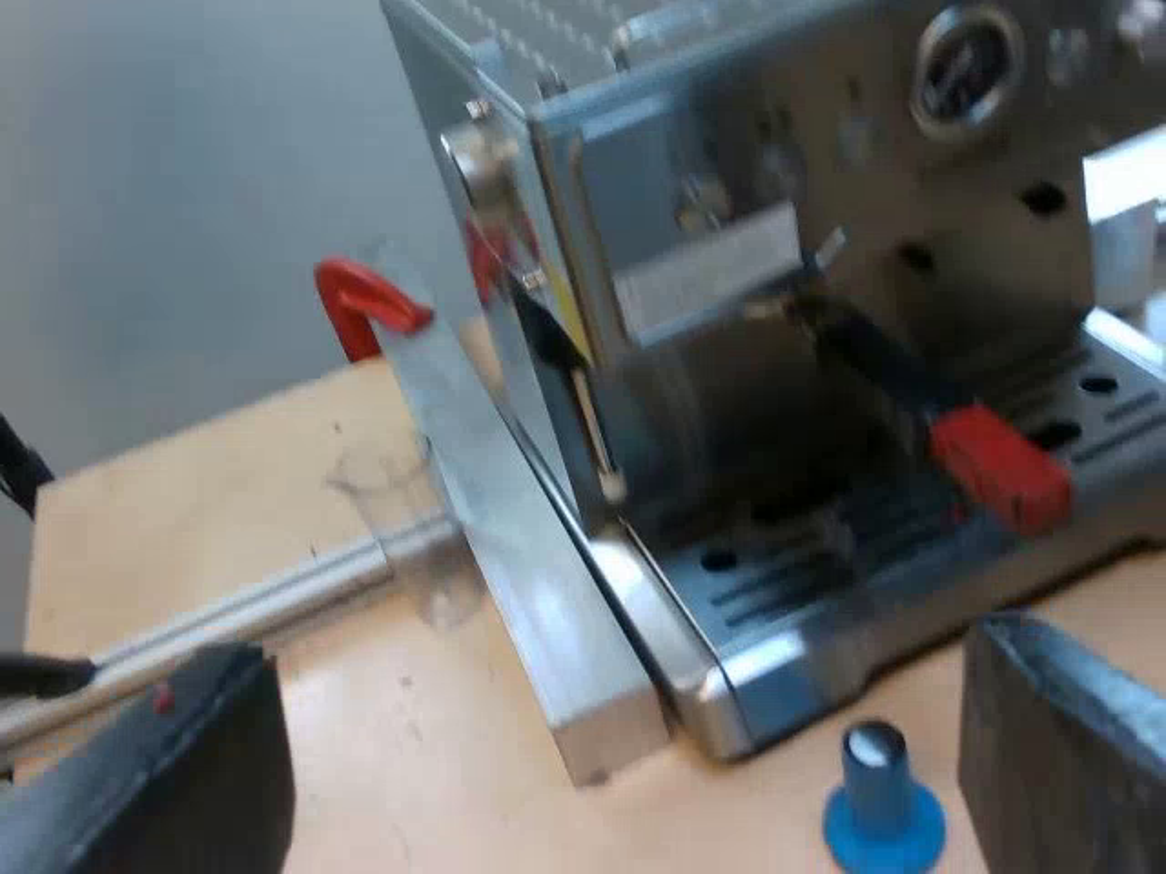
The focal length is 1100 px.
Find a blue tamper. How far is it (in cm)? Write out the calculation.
Position in the image: (880, 802)
Opposite edges: (829, 796), (935, 796)
Size in the image = 935 − 829 = 106 px
True size ≈ 4.4 cm
Distance from the camera = focal length × true size ÷ size in the image = 1100 × 4.4 ÷ 106 = 45.7 cm
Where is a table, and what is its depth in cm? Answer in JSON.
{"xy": [219, 528], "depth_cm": 74.5}
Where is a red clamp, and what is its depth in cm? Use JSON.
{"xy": [365, 301], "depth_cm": 81.4}
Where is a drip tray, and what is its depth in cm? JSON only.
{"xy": [820, 583], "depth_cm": 51.9}
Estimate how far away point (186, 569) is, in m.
0.720
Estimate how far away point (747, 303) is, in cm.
40.3
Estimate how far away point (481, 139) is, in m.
0.413
